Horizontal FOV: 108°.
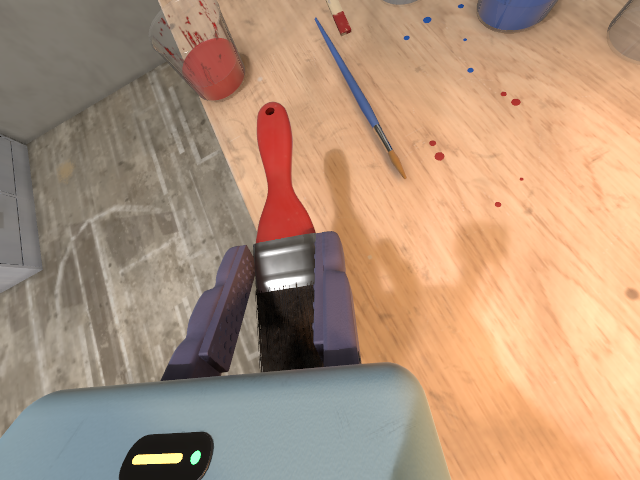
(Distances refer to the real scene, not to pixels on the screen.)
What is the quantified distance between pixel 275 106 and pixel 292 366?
0.145m

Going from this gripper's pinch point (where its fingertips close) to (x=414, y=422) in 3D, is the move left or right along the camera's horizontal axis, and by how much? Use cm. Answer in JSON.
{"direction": "right", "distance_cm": 1.9}

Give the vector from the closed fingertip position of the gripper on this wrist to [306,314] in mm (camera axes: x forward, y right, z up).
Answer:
(-6, -5, -33)

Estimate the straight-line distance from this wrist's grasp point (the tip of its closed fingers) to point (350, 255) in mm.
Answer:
89

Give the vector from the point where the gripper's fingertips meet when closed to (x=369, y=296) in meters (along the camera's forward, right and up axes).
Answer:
(0.074, 0.042, -0.044)

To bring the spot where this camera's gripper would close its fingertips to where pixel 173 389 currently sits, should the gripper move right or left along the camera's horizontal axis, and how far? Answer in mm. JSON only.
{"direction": "left", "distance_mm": 34}

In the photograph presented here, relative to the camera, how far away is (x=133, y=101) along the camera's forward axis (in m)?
1.558

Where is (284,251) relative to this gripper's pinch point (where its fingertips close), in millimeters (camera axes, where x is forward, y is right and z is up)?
(1, -17, -3)

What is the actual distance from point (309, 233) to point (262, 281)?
0.034 m

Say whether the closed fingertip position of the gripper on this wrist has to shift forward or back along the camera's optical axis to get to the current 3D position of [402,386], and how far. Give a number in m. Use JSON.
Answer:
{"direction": "back", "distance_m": 0.071}

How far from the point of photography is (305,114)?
0.243 metres

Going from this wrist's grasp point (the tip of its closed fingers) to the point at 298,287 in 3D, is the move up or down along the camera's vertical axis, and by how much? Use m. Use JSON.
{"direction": "down", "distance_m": 0.021}

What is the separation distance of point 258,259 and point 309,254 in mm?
27

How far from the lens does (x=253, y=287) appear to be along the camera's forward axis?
1131 mm

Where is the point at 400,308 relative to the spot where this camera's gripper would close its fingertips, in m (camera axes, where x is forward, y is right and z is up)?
(0.068, 0.066, -0.052)

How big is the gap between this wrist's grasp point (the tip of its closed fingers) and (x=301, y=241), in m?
0.008

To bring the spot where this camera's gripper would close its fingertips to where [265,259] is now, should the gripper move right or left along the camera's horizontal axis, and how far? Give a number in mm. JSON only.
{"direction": "left", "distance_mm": 27}

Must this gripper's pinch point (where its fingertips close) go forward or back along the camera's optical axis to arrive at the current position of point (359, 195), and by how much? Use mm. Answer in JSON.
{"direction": "forward", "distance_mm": 95}

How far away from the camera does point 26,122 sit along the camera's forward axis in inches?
60.73

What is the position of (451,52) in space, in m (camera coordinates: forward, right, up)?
(0.230, 0.129, 0.184)
